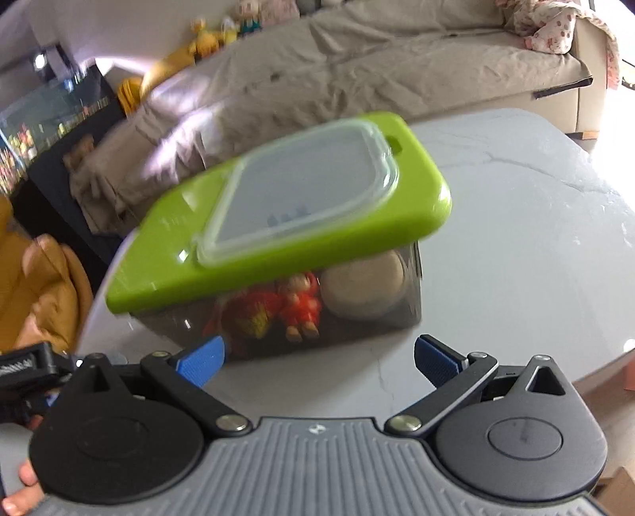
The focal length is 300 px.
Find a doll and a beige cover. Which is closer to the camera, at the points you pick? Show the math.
Doll: at (301, 310), depth ≈ 27.0 cm
Beige cover: at (417, 60), depth ≈ 81.7 cm
Compare the depths: 27.0 < 81.7
Closer: doll
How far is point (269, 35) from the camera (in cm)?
116.5
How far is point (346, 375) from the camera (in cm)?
30.0
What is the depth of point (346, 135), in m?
0.288
